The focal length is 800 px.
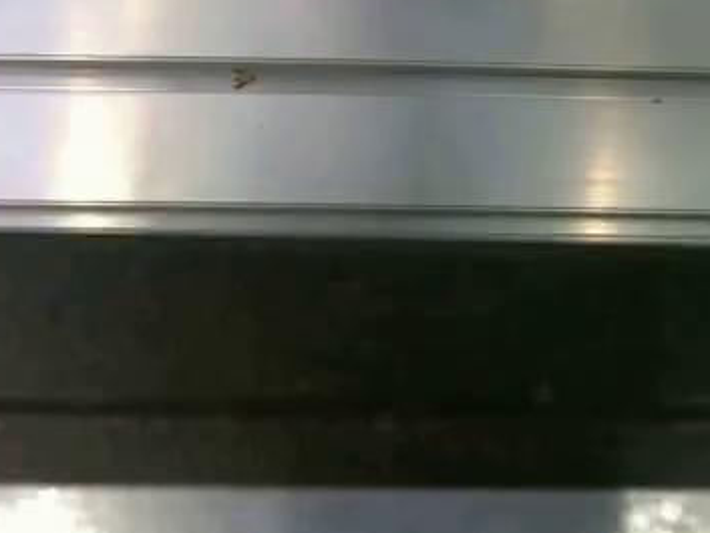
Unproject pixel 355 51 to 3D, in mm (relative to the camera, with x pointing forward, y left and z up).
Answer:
(224, 0, 59)

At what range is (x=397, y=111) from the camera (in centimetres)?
22.5

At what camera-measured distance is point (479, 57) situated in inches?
8.86

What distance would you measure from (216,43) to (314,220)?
0.183ft

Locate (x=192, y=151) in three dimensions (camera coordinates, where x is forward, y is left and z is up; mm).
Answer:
(220, 45, 31)

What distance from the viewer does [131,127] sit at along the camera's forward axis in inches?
8.66

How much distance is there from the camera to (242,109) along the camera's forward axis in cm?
22.2

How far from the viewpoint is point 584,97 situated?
227 mm

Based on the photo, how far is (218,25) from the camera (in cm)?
22.2

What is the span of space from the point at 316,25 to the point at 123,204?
0.07 m

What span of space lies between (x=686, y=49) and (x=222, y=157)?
132 mm

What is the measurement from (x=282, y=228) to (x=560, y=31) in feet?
0.31

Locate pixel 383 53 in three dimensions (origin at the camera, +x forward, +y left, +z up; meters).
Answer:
(0.224, -0.008, 0.058)

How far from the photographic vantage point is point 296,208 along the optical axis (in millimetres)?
220

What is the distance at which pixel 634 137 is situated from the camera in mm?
227

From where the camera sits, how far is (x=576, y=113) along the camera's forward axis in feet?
0.74
